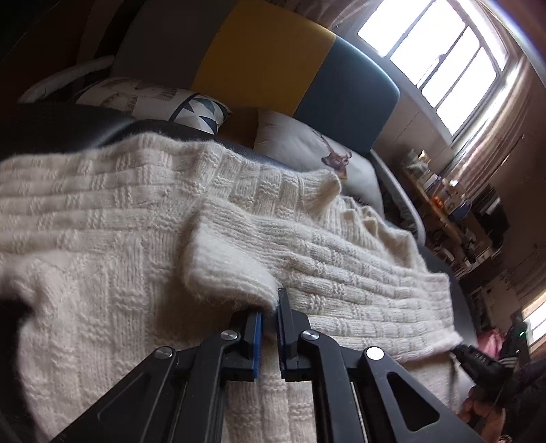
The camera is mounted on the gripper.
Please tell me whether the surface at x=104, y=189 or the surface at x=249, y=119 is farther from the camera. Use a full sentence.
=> In terms of distance to the camera, between the surface at x=104, y=189 and the surface at x=249, y=119 the larger belongs to the surface at x=249, y=119.
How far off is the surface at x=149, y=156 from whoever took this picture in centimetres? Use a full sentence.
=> Along the camera's viewing axis, the surface at x=149, y=156 is 13.2 centimeters out.
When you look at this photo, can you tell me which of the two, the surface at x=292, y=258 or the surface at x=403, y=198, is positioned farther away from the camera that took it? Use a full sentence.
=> Between the surface at x=292, y=258 and the surface at x=403, y=198, the one lying at greater depth is the surface at x=403, y=198.
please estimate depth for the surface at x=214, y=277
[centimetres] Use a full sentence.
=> The range from the camera to the surface at x=214, y=277 is 10.1 centimeters.
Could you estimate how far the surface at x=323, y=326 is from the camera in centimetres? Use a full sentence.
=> In camera coordinates, the surface at x=323, y=326 has a depth of 13.2 centimeters.
